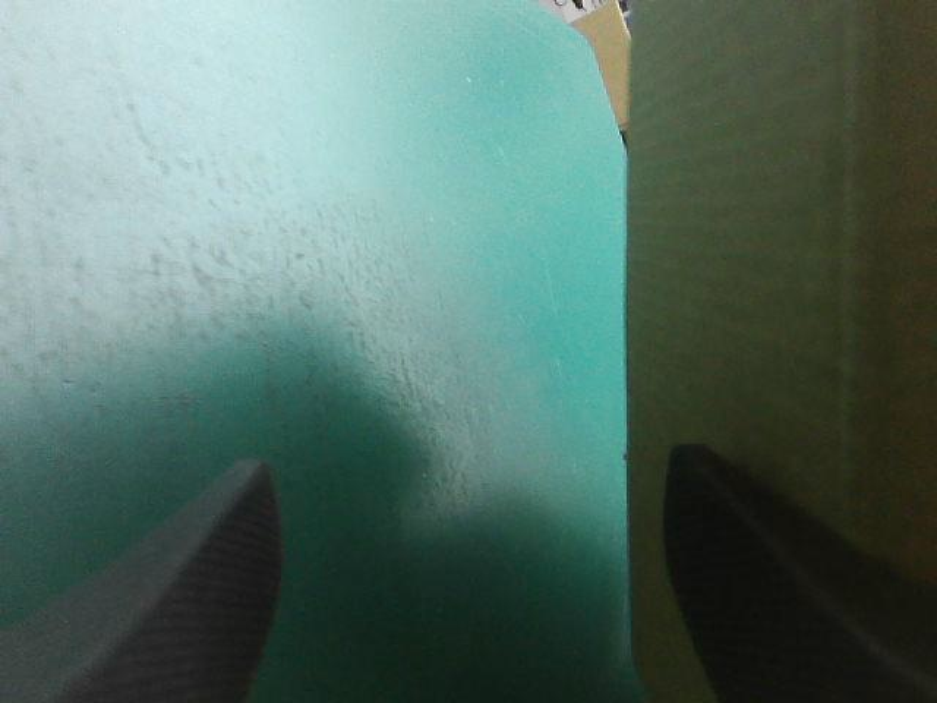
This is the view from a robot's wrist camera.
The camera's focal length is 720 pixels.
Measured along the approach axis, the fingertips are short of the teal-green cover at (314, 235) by 27.5 centimeters.
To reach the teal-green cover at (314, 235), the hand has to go left.
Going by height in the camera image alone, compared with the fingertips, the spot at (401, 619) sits lower.
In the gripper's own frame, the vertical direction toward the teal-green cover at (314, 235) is down.
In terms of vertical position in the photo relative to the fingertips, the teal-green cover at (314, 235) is further up.
